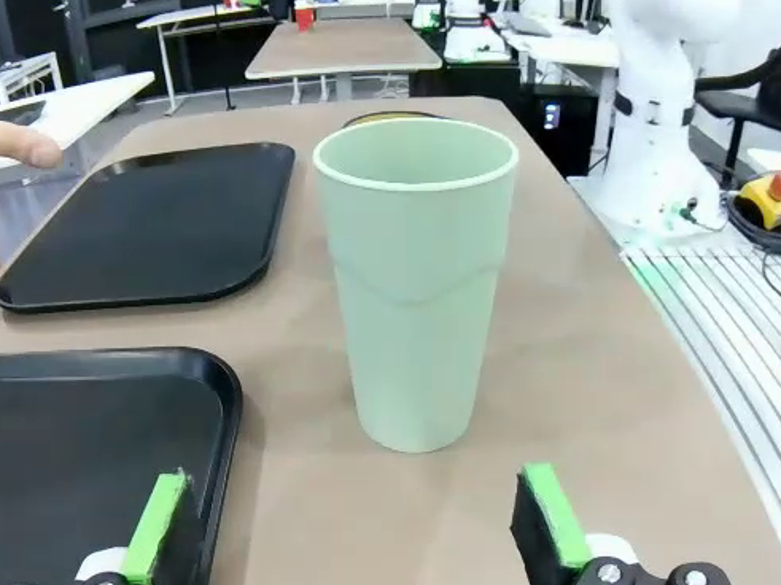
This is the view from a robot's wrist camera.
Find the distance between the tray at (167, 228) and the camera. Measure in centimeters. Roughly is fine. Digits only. 55
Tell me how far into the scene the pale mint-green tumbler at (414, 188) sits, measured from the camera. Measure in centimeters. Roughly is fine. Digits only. 21
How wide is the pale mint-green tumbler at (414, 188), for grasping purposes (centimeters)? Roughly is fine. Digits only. 7
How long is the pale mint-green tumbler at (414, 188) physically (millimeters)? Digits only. 171
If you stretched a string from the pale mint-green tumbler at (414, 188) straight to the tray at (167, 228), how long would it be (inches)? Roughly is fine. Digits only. 16
